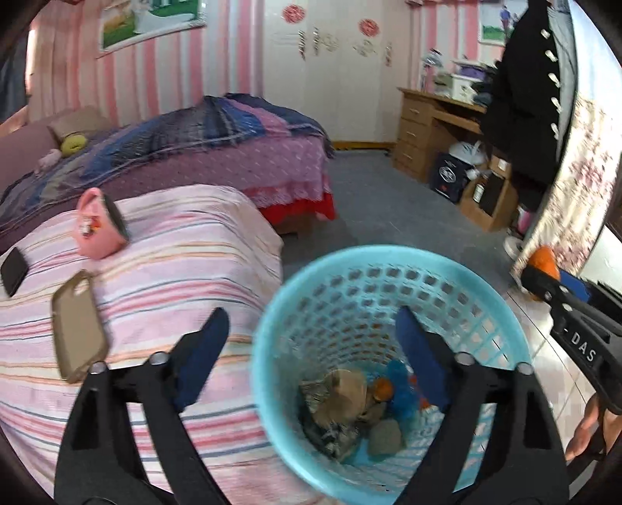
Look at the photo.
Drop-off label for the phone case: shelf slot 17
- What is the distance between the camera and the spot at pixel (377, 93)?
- 204.8 centimeters from the camera.
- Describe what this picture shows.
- A gripper is held over a striped cloth and a light blue plastic basket with assorted items inside, in a bedroom with a bed, a wooden desk and pink striped walls.
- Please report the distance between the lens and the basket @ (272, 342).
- Somewhere near 16.8 centimeters.
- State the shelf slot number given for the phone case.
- The phone case goes in shelf slot 17.
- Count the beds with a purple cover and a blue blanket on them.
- There is one such bed.
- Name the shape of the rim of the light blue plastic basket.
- Round
